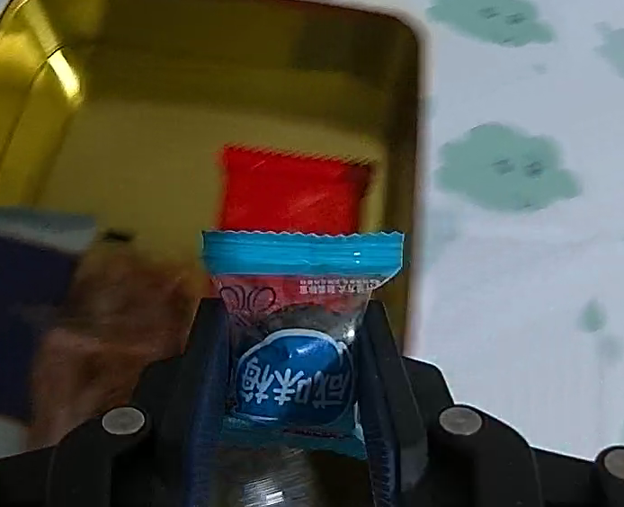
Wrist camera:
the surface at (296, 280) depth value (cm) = 11.0
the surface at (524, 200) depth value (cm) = 22.8
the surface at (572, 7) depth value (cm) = 26.8
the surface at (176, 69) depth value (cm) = 23.6
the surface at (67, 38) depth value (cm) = 22.4
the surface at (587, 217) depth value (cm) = 22.7
